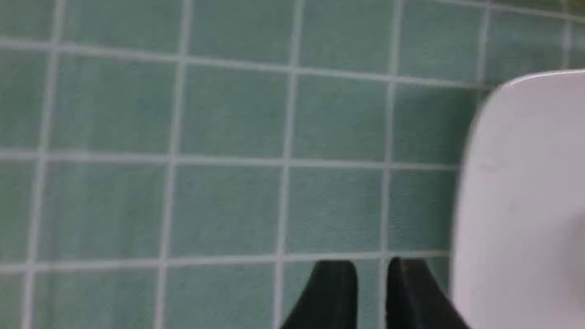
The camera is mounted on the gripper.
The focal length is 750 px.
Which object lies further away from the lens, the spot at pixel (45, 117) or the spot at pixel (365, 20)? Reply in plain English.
Looks like the spot at pixel (365, 20).

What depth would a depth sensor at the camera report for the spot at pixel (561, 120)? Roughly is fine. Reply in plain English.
The camera is 36cm from the spot at pixel (561, 120).

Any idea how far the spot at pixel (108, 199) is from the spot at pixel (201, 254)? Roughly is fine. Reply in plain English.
Approximately 4cm.

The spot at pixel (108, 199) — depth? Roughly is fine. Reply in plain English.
29cm or so.

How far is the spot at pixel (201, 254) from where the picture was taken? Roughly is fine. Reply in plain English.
Approximately 30cm.

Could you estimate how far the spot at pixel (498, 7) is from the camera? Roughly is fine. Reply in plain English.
36cm, roughly.

